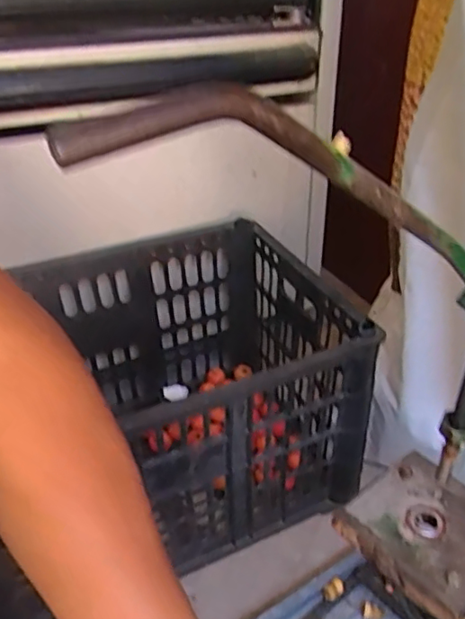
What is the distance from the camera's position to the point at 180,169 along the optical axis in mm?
810

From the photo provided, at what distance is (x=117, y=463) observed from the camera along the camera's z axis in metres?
0.310

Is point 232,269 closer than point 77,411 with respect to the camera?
No

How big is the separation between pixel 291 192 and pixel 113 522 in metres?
0.662

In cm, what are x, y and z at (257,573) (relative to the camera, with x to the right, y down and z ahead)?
(2.9, 31.7, 67.1)

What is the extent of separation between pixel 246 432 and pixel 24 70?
0.436 metres

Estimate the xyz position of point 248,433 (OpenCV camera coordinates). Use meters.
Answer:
(0.017, 0.131, 0.609)

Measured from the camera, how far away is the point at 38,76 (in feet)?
2.205

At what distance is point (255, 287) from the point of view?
86.9 centimetres

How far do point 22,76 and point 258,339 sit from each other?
46.5cm

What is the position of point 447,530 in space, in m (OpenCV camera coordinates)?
(0.161, 0.166, 0.411)

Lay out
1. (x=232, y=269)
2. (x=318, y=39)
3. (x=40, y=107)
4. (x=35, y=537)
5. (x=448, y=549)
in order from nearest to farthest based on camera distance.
1. (x=35, y=537)
2. (x=448, y=549)
3. (x=40, y=107)
4. (x=318, y=39)
5. (x=232, y=269)

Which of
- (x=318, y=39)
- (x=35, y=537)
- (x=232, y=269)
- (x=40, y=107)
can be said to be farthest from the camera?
(x=232, y=269)

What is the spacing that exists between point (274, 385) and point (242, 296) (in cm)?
33.0

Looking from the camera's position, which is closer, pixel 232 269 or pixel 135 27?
pixel 135 27

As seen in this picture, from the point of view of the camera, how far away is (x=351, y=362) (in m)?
0.630

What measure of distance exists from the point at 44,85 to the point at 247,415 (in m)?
0.409

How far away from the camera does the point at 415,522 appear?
1.381ft

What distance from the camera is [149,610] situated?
0.288 meters

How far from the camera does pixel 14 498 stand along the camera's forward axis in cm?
29.2

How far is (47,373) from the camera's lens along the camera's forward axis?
11.98 inches

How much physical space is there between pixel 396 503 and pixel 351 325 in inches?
10.31

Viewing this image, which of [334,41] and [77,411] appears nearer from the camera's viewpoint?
[77,411]
